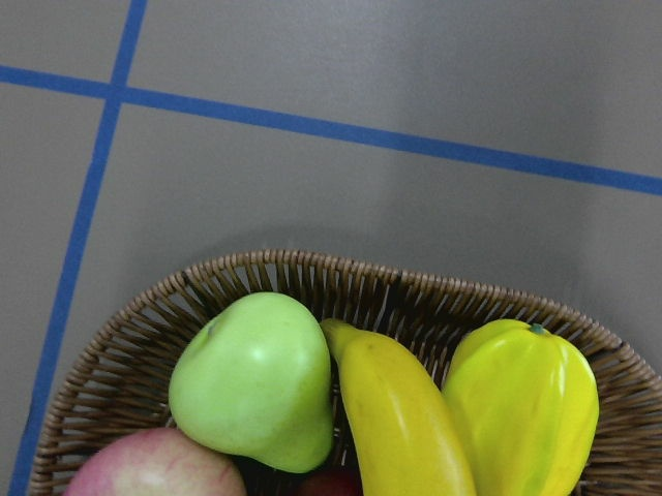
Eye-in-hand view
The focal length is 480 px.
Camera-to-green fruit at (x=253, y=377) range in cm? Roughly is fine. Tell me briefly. 19 centimeters, roughly.
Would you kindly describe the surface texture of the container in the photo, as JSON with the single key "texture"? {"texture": "woven"}
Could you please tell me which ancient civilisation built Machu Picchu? Machu Picchu was built by the Inca.
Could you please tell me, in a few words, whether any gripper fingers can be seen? No, none are visible.
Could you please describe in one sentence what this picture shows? A brown wicker basket holding green, yellow and pinkish-red fruit sits on a grey surface marked with crossing blue lines.
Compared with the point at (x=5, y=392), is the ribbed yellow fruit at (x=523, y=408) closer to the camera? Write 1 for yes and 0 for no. 1
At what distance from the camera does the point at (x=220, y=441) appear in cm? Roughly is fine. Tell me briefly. Somewhere near 20 centimeters.
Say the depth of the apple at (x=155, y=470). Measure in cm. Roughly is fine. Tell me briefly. Somewhere near 19 centimeters.
